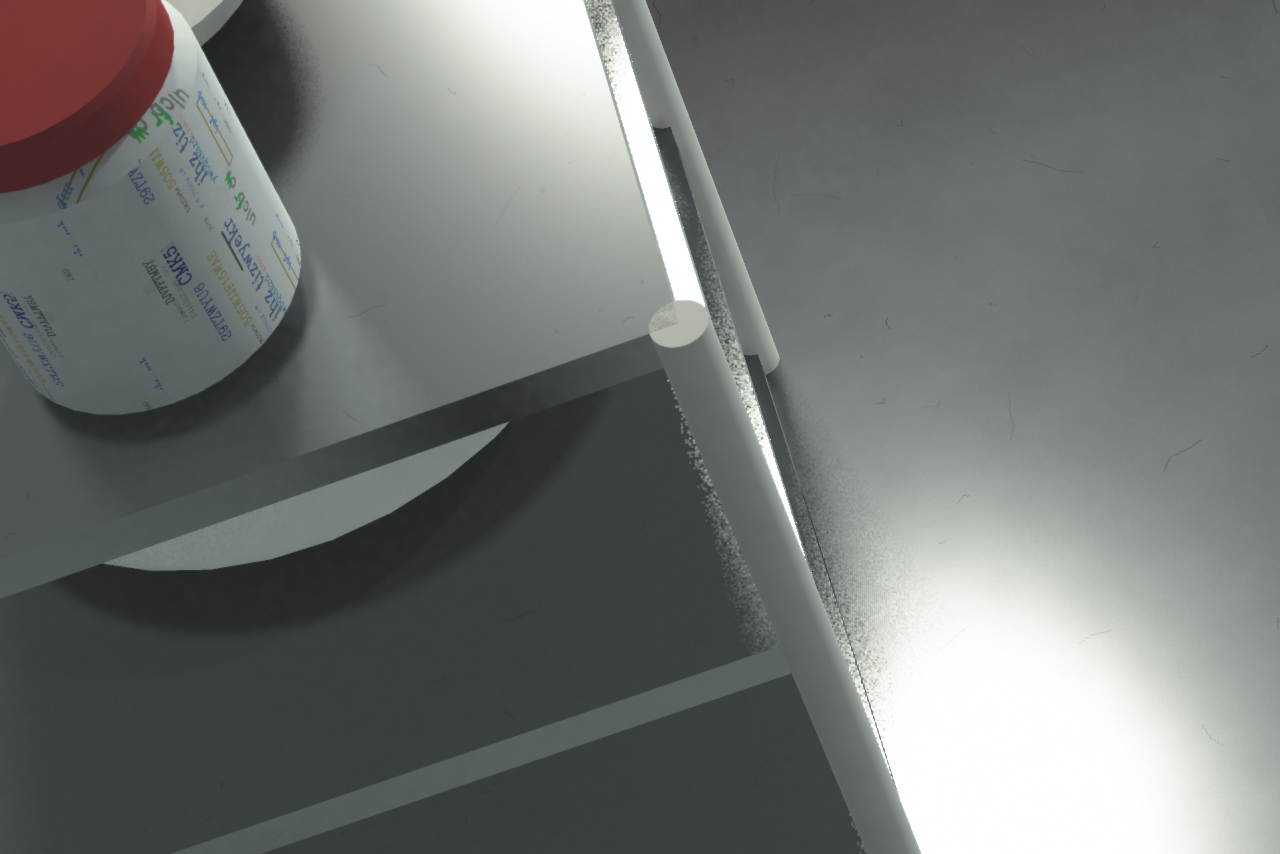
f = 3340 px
The spot at x=36, y=597 has a depth from the camera of 1011 millimetres.
Of the spot at x=635, y=385 and the spot at x=168, y=363, the one sitting further away is the spot at x=635, y=385.
The picture puts the spot at x=232, y=193 at a depth of 824 millimetres.
Seen from the camera, the spot at x=501, y=837 lies at a depth of 1077 millimetres.
The estimated depth of the spot at x=557, y=758 from the camera is 1091 millimetres.
